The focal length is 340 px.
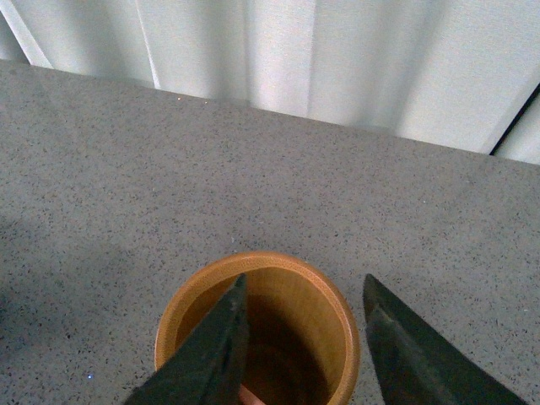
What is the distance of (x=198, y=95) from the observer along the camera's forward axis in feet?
1.534

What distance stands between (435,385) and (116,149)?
0.405 metres

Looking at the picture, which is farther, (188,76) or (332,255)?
(188,76)

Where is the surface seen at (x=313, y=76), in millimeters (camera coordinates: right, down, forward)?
(50, -153, 393)

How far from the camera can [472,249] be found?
32.3 centimetres

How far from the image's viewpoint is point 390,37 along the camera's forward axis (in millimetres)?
366

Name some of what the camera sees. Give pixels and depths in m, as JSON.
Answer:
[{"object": "holder", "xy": [287, 295], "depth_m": 0.175}]

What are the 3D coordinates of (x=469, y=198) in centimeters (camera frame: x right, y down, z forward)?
(21.7, -0.9, 36.4)

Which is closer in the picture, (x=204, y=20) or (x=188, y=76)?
(x=204, y=20)

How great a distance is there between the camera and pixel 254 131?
42.2 cm

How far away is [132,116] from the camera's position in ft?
1.417

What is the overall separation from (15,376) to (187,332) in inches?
7.34

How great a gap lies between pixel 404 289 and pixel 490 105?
0.233 metres

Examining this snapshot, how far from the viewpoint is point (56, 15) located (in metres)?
0.431

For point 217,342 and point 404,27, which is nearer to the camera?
point 217,342

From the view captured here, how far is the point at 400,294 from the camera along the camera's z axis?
29.0 centimetres

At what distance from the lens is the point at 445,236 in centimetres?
33.1

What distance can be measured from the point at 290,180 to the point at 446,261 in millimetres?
174
